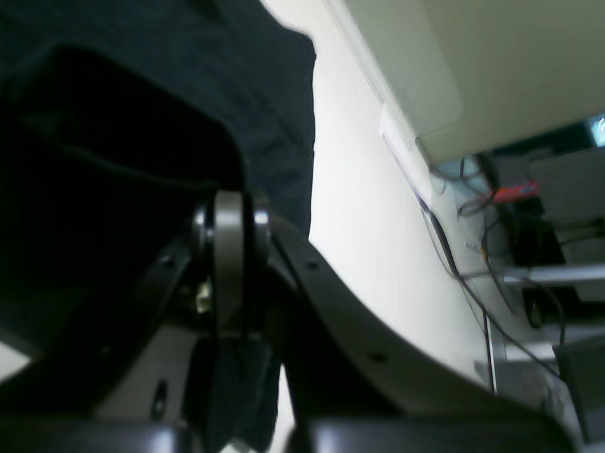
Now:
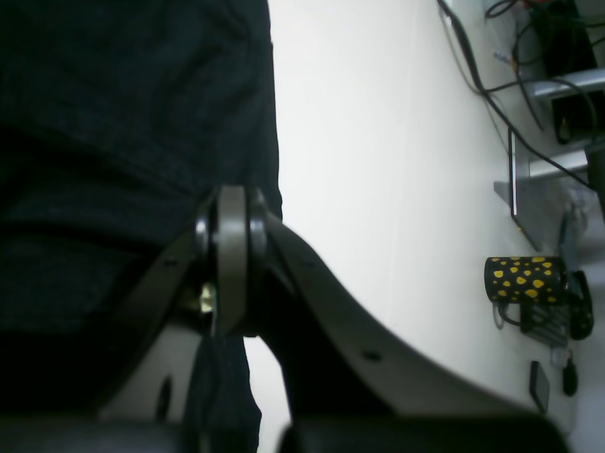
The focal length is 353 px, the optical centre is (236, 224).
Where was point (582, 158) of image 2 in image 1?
[551, 351]
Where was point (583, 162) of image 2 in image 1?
[553, 355]
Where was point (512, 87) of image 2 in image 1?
[484, 276]
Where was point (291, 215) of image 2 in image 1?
hidden
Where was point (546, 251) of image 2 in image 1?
hidden
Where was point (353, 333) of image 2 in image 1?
on the gripper
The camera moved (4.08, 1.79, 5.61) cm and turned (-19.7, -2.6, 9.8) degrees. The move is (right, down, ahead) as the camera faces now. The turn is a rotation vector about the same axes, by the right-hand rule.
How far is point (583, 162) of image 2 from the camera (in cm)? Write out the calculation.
Match in image 1: (553, 355)
Lens distortion: too large to triangulate
Depth by eye ≈ 70.6 cm
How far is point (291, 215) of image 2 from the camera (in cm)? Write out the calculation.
Match in image 1: hidden, so can't triangulate
Depth by eye ≈ 31.4 cm
